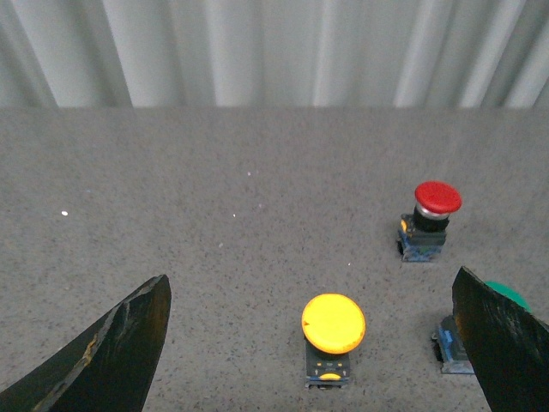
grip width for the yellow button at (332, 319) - 3.8 cm
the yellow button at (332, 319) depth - 20.6 cm
